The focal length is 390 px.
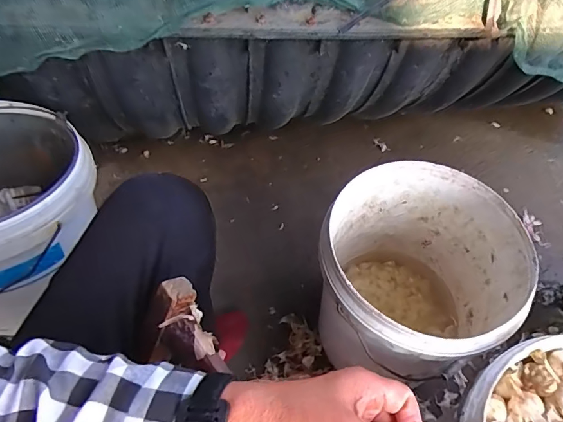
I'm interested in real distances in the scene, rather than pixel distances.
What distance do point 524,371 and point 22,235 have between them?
696 mm

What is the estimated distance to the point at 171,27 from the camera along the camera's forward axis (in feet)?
1.910

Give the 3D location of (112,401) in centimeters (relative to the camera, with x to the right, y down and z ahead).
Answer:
(-11.7, 13.3, 28.4)

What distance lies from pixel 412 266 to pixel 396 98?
0.378 m

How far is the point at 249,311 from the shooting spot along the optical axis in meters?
0.854

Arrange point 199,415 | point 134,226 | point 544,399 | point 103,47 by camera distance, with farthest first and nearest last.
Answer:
point 103,47, point 544,399, point 134,226, point 199,415

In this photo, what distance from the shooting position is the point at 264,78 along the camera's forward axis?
757 mm

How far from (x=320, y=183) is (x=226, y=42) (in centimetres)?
46.7

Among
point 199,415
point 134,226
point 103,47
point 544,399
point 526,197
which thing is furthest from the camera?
point 526,197

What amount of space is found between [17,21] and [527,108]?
1338 millimetres

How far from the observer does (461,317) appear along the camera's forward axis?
2.346 ft

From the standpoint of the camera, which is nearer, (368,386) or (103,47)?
(368,386)

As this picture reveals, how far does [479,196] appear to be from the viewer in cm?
62.3

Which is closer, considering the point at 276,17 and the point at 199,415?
the point at 199,415

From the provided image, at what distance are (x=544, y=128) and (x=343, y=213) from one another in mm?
936

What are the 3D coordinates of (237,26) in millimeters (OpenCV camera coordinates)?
(-67, -292, 625)

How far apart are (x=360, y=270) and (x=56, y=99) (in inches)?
26.02

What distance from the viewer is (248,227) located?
0.992m

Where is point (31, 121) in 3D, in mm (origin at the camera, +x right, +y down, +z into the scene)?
(-423, -153, 704)

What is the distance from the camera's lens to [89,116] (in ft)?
2.590

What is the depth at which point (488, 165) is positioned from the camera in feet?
3.671

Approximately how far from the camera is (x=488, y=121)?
1.206 metres

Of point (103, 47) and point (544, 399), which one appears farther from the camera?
point (103, 47)
